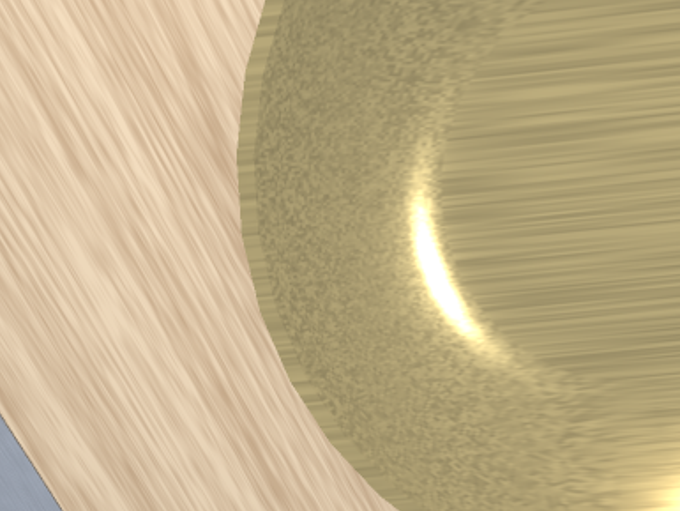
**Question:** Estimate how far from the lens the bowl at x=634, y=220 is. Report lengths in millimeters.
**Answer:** 143mm.

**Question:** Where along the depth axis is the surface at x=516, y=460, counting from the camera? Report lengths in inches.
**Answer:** Maybe 5.5in.

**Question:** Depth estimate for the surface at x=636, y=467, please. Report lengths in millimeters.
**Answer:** Somewhere near 139mm.

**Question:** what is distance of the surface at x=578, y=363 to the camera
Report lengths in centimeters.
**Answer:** 14.8cm.

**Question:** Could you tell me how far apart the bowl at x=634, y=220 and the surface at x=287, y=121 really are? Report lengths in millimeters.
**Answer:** 77mm or so.

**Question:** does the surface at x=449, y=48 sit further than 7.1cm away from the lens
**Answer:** Yep.

